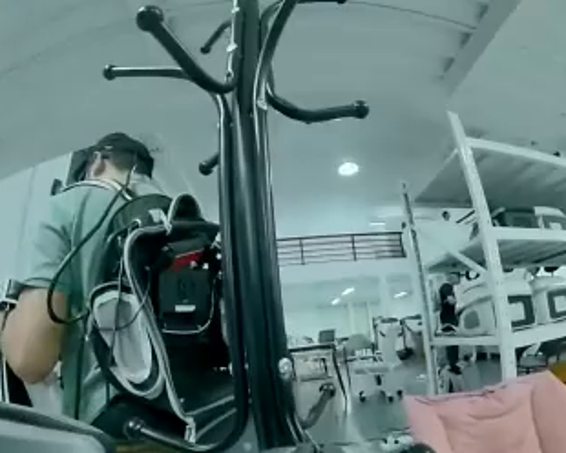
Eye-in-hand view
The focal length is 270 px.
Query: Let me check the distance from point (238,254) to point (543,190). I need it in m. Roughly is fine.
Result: 2.01 m.
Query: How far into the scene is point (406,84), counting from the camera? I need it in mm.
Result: 2038 mm.
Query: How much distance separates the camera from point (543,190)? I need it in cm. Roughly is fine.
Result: 135 cm.
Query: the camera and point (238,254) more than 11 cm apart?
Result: Yep.
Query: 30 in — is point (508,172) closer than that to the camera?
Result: Nope.
